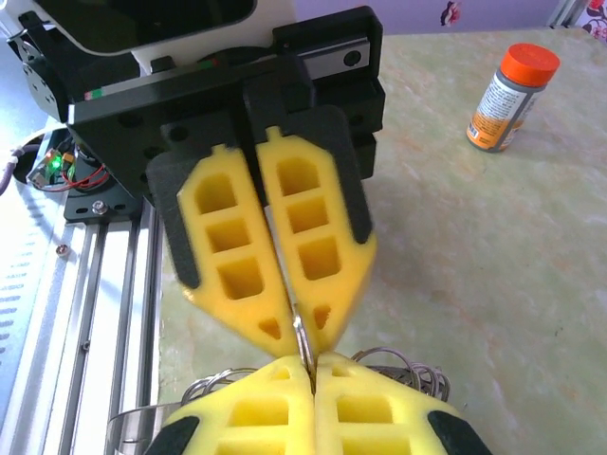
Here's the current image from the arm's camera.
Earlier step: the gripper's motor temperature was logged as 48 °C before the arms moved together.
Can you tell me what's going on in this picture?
Two sets of yellow gripper fingers meet tip to tip around a thin shiny metal piece above a pale, marbled surface, with a small container standing off to the side.
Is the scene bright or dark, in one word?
Bright
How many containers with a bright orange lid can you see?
Just one
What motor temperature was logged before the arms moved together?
The logged motor temperature was 48 °C.
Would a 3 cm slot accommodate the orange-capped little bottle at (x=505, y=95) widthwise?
nope
